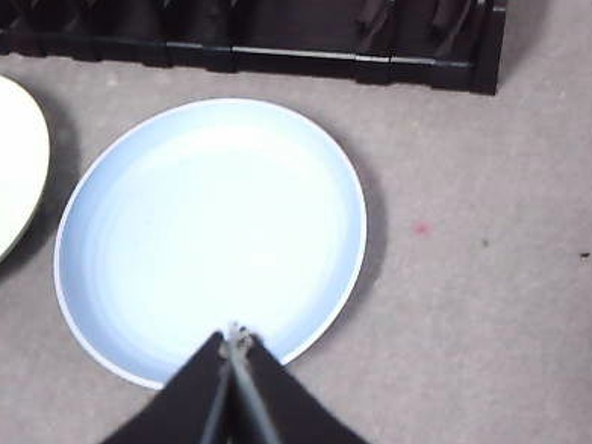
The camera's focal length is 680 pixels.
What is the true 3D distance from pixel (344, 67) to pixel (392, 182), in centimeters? 9.2
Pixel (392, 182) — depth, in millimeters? 445
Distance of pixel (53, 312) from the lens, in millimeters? 440
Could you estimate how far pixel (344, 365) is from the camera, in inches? 15.6
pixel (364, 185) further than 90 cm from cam no
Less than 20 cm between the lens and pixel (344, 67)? no
